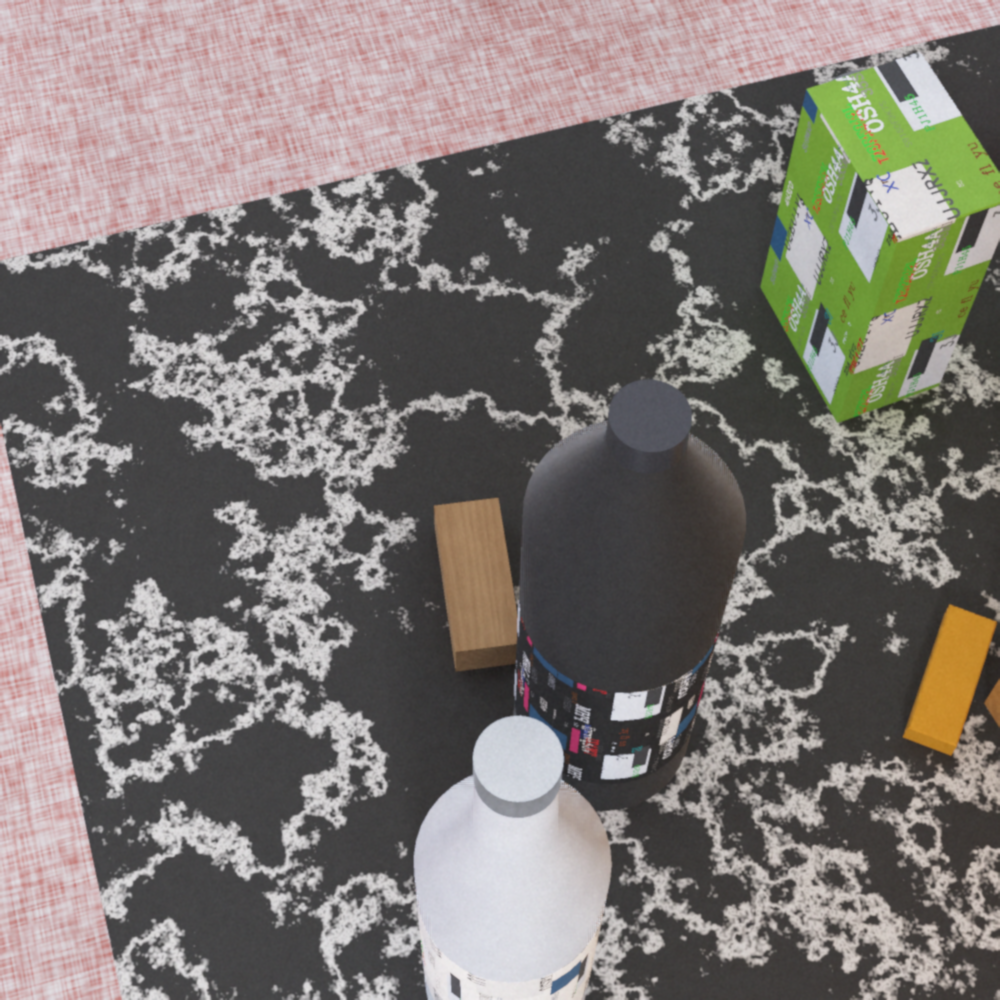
When the bottle at <625, 592> and point <812, 306> are compared by distance to the camera, the closer is the bottle at <625, 592>.
From where the picture was taken, point <934, 423> is about 105cm away.
The range from the camera to the box at <881, 234> is 91cm.
The depth of the block at <950, 680> is 96cm.
The range from the camera to point <807, 241> is 100cm.
Of the pair point <603, 615> and point <514, 777>, the one farther out is point <603, 615>.
The picture puts point <962, 306> at a depth of 98cm.
The camera sees point <997, 258> at a depth of 110cm.
